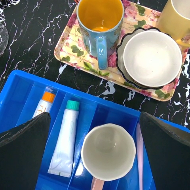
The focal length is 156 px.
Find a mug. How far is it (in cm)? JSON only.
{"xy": [108, 152], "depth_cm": 32.0}
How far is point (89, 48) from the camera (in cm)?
33.8
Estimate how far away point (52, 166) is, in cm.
32.4
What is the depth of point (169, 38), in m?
0.304
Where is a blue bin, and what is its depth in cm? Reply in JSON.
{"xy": [16, 95], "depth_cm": 31.6}
